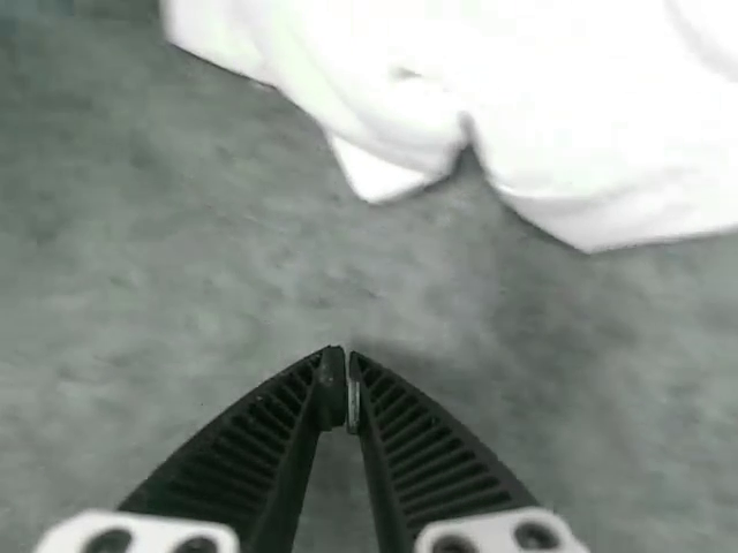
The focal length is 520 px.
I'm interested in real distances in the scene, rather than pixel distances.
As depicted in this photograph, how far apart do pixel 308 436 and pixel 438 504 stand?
3.5cm

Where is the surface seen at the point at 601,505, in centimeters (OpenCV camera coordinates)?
(6.4, 6.6, 15.1)

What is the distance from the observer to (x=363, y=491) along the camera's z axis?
13.4 cm

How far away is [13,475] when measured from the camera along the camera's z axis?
117mm

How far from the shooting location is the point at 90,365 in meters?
0.121

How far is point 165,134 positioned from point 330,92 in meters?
0.041

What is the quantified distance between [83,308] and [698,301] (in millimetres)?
172

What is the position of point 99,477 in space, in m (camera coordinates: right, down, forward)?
(-0.065, 0.047, 0.121)

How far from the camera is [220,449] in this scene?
0.092m

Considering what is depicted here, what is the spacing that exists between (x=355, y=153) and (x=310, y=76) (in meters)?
0.021

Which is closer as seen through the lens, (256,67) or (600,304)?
(256,67)

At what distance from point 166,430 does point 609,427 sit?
12.2cm

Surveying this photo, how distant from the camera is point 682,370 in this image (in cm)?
16.0

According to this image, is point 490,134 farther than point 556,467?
No

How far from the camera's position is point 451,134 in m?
0.122

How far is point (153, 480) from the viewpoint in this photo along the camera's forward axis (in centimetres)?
8.3

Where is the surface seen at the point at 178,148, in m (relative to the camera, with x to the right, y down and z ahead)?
(-0.049, -0.031, 0.127)

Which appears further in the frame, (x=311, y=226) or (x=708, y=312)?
(x=708, y=312)

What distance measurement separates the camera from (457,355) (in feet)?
0.467

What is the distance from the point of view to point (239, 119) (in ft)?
0.428
